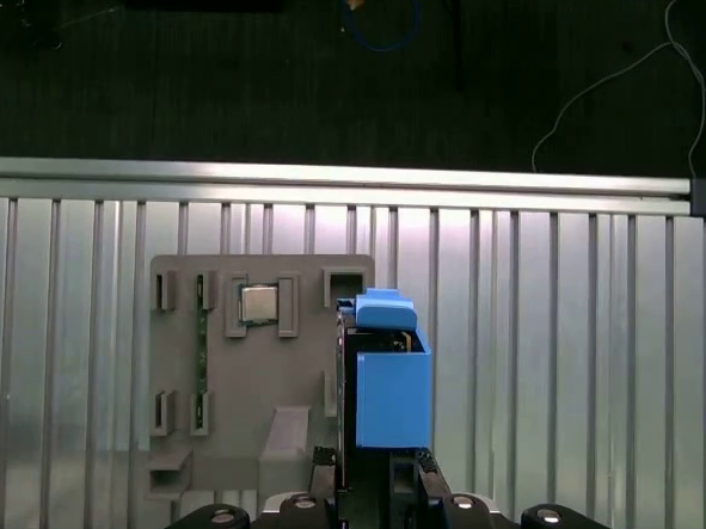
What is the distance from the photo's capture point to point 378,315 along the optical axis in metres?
0.134

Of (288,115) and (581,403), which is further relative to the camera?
(288,115)

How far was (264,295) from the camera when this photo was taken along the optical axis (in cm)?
42.6

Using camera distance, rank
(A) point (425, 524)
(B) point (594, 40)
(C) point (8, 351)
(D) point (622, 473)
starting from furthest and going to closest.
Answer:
(B) point (594, 40)
(D) point (622, 473)
(C) point (8, 351)
(A) point (425, 524)

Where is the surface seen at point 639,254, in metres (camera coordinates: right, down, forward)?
(0.283, -0.009, 0.466)

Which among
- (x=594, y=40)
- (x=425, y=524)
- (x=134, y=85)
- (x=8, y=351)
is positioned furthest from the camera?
(x=594, y=40)

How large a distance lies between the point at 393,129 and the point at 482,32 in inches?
14.60

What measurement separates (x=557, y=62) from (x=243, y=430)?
51.81 inches

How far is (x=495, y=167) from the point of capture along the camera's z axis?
1.285 metres

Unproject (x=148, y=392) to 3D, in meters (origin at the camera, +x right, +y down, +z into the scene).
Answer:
(-0.188, 0.118, 0.431)

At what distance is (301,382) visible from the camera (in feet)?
1.424

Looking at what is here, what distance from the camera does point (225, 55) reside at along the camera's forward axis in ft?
4.121

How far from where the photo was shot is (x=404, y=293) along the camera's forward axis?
0.450m

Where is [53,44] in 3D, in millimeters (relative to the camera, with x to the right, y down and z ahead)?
(-797, -585, 1233)

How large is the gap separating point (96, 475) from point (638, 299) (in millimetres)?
543

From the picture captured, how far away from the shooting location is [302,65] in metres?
1.265

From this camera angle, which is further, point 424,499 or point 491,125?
point 491,125

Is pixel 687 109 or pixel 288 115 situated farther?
pixel 687 109

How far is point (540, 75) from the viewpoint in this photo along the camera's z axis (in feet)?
4.282

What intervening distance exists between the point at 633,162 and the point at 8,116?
1.695 metres

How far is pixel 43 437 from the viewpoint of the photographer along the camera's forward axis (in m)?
0.424

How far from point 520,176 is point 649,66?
120.3 centimetres

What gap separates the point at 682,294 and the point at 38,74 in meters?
1.486
